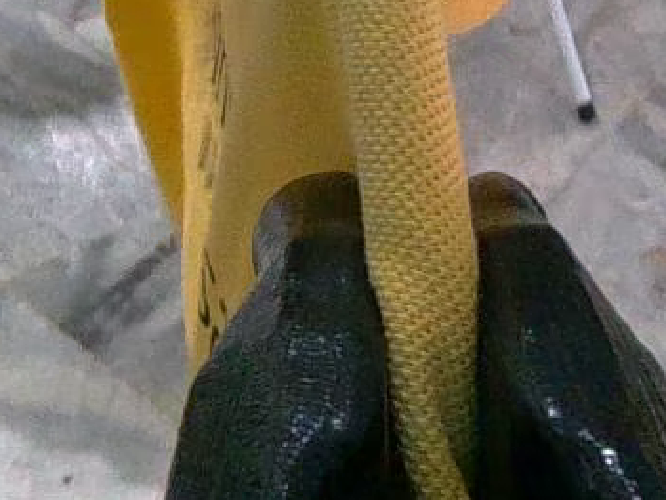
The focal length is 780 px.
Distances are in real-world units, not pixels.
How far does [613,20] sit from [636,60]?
0.295ft

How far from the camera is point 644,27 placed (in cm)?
129.5

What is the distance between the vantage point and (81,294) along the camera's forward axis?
86.4 centimetres

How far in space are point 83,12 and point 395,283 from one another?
106.3 cm

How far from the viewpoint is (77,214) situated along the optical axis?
902 millimetres

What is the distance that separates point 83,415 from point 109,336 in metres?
0.083

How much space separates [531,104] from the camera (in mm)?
1146

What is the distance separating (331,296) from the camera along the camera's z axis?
0.063 metres

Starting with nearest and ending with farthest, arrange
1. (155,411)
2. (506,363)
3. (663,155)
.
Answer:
(506,363)
(155,411)
(663,155)

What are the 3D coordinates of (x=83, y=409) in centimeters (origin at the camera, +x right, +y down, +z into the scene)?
(-24.6, 15.5, 81.3)

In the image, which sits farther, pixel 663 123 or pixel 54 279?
pixel 663 123

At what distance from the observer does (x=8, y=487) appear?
2.504 feet

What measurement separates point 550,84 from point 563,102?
35 millimetres

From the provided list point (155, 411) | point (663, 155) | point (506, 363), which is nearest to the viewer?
point (506, 363)

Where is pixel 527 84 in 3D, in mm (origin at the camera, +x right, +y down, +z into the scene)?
(298, -253, 1161)

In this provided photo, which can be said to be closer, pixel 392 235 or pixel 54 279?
pixel 392 235

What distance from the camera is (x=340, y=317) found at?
6.1cm

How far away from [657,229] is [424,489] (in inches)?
44.46

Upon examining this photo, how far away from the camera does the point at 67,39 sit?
1002mm

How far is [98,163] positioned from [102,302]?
0.175m

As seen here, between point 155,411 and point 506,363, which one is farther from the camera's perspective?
point 155,411

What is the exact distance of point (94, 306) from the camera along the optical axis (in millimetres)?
862

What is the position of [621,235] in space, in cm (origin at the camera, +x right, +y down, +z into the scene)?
(40.5, -2.0, 107.3)
